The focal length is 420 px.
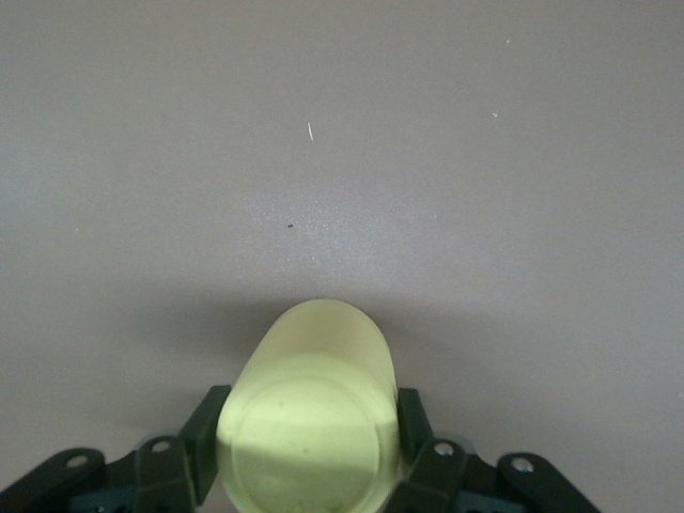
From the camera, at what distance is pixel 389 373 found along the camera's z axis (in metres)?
0.179

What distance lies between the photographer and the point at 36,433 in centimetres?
20.5

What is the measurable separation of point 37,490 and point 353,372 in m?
0.083

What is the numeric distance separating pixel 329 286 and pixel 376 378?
0.264 ft

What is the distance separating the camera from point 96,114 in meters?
0.213

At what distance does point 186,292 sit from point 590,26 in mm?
250

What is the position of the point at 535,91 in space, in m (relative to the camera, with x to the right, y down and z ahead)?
(0.099, -0.086, 0.213)

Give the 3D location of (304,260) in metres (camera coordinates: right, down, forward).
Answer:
(-0.020, 0.001, 0.209)

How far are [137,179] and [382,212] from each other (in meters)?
0.127

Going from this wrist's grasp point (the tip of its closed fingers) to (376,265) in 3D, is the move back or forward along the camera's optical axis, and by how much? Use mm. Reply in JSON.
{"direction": "forward", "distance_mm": 45}

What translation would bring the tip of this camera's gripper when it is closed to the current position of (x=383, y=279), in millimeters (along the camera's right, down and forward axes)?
(30, -49, 44)

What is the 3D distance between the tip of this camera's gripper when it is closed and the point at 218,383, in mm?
67

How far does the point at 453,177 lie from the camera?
0.690ft

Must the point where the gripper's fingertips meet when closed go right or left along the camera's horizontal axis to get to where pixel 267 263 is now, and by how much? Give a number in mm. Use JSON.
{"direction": "left", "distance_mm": 28}

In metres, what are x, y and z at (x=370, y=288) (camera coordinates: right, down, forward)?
(0.013, 0.015, 0.208)

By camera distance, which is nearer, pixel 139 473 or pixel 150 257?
pixel 139 473

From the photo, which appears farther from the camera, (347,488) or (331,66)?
(331,66)

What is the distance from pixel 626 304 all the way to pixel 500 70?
0.445 feet

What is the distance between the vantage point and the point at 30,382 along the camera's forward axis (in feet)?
0.678

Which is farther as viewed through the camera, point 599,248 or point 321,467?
point 599,248

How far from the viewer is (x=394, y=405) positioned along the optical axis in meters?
0.135

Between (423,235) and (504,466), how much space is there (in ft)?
0.399

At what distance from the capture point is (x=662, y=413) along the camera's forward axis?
8.02 inches

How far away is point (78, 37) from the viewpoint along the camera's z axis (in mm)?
215

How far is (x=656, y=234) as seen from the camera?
0.208m
